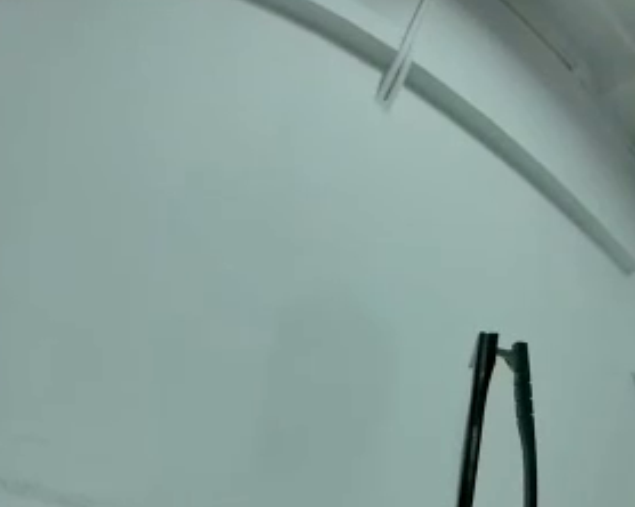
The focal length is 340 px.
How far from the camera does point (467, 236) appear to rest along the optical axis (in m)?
0.823

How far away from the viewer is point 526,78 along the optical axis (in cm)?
122.1

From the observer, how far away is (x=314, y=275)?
65.0 centimetres

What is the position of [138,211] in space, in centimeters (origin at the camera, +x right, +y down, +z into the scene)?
(-29.4, -8.0, 60.5)

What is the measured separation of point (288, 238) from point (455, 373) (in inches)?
16.82

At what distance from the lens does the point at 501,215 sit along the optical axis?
0.907 meters

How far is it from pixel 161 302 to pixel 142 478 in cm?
25.8

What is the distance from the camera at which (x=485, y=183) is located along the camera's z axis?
36.80 inches

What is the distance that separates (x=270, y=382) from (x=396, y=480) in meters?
0.287

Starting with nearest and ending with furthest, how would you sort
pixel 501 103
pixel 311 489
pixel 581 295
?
1. pixel 311 489
2. pixel 581 295
3. pixel 501 103

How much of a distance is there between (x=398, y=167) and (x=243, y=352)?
0.543 metres

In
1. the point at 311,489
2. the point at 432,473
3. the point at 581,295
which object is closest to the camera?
the point at 311,489

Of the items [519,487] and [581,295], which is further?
[581,295]

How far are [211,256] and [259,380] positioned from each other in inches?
8.52

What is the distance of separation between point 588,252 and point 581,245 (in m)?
0.048

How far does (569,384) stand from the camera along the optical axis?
0.747m

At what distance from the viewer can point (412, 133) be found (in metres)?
0.902

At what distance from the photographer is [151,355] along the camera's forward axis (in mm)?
517

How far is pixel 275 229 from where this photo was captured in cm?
66.5

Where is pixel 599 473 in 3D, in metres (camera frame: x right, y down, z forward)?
(0.829, 0.629, 0.648)

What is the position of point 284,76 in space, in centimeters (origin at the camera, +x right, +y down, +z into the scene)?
(-8.9, -40.0, 83.0)

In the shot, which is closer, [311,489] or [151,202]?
[311,489]

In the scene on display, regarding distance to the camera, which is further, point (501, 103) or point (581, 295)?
point (501, 103)
